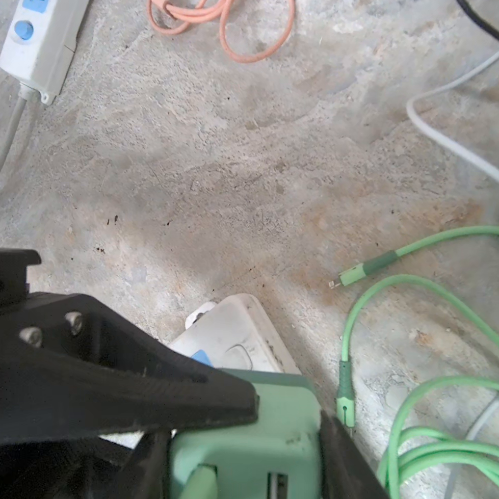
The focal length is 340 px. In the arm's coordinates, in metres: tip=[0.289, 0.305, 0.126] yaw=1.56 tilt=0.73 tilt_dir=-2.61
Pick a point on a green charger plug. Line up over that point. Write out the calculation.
Green charger plug: at (247, 437)
Spot straight below the gripper: (242, 438)
Gap right in the picture ≈ 0.005 m
Gap up in the picture ≈ 0.003 m
Picture right, in the arm's axes = (cos(yaw), sin(yaw)) = (cos(1.56), sin(1.56)) = (0.011, 1.000)
Picture up, in the arm's axes = (-sin(yaw), cos(yaw)) = (-1.000, 0.011)
Move = gap right · picture right + gap up · picture up = 0.005 · (0.011, 1.000) + 0.003 · (-1.000, 0.011) = (-0.003, 0.005) m
Goal = tip + move = (0.289, 0.305) + (-0.003, 0.005) = (0.286, 0.310) m
Length of the move = √((-0.003)² + 0.005²) = 0.006 m
Lined up to begin with (within 0.02 m)? 0.006 < 0.02, so yes
